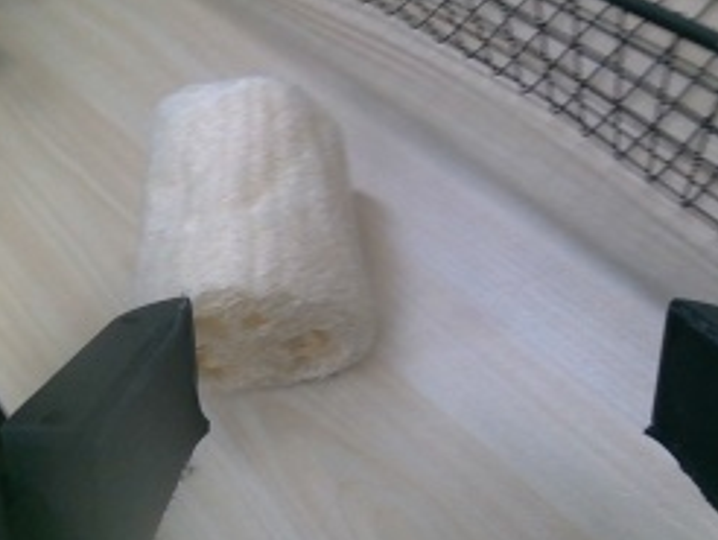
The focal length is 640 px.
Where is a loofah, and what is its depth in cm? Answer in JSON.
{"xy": [255, 220], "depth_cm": 16.1}
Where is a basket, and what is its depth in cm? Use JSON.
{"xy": [701, 89], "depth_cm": 19.7}
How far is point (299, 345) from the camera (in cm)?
18.0
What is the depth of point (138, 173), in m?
0.26
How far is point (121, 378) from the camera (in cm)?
7.6
